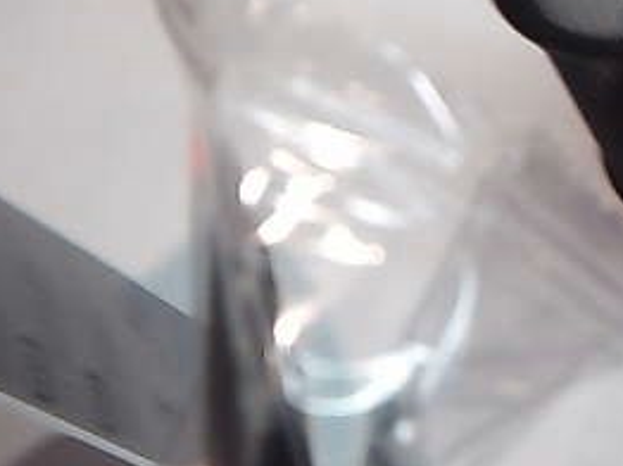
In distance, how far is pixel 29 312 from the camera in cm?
26.1

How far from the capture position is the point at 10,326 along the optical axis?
0.813ft

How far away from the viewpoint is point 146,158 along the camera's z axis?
451 millimetres

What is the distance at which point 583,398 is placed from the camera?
1.012 ft

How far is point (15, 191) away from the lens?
484 mm

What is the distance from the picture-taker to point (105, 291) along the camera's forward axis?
30.6 cm

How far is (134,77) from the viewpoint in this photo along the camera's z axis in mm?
477

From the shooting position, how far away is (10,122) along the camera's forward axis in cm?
50.7
